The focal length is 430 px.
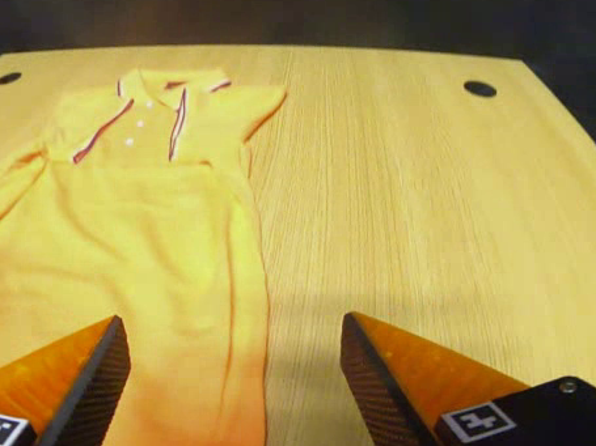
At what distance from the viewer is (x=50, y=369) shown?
0.103 metres

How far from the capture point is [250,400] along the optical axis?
0.239 meters

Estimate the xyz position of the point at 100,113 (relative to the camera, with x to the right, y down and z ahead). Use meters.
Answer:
(-0.259, -0.160, 0.491)

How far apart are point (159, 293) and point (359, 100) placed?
0.388 meters

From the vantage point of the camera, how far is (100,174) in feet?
1.274

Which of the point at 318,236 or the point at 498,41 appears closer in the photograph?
the point at 318,236

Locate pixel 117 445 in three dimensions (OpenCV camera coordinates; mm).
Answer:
(-98, 161, 206)

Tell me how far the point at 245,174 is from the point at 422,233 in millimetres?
179

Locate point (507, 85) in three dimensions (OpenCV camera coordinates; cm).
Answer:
(34.1, -22.3, 57.3)

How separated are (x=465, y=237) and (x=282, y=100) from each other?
1.040 feet

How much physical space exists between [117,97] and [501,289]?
21.24 inches

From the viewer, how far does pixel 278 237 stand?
1.142ft

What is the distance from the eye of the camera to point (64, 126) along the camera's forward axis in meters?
0.453

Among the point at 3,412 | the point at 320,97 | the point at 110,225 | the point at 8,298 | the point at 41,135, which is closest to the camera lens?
the point at 3,412

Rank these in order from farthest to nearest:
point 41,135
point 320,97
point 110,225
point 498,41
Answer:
1. point 498,41
2. point 320,97
3. point 41,135
4. point 110,225

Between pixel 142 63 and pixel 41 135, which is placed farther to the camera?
pixel 142 63

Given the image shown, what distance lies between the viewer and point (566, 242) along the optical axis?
0.329 m

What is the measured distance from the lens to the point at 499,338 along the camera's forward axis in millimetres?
268

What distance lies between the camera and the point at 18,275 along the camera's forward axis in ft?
0.934

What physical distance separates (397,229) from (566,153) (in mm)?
273

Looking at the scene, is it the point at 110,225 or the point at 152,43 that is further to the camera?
the point at 152,43

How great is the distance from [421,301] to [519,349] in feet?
0.292

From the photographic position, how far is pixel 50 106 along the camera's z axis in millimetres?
508
